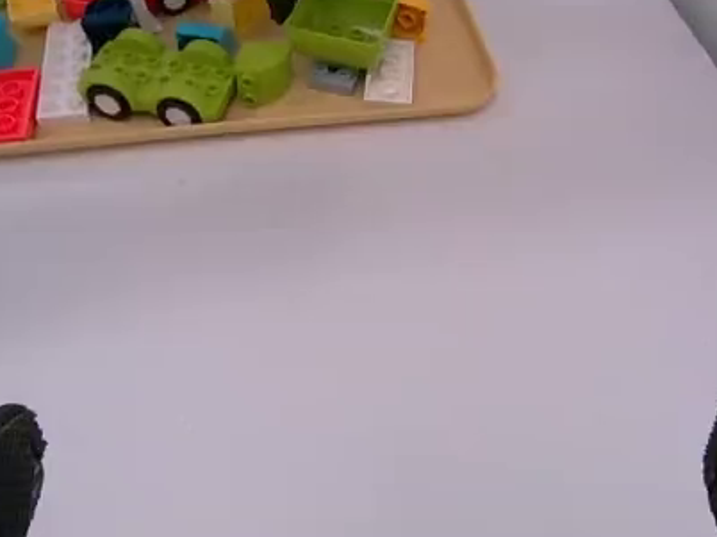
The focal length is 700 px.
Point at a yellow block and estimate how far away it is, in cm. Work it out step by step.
Position in the image: (34, 8)
Edges: (8, 1), (56, 1)
Size in pixels = 56 - 8 = 48 px
Physical size: about 3.4 cm
Depth = focal length * physical size / size in pixels = 700 * 3.4 / 48 = 49.6 cm
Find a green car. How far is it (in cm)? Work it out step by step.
Position in the image: (136, 77)
Edges: (85, 71), (234, 82)
Size in pixels = sqrt((234 - 85)^2 + (82 - 71)^2) = 149 px
Physical size: about 9.4 cm
Depth = focal length * physical size / size in pixels = 700 * 9.4 / 149 = 44.2 cm
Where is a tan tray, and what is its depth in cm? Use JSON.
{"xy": [453, 61], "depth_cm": 51.1}
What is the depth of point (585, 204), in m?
0.434
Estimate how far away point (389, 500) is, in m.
0.315
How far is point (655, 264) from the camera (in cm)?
40.8
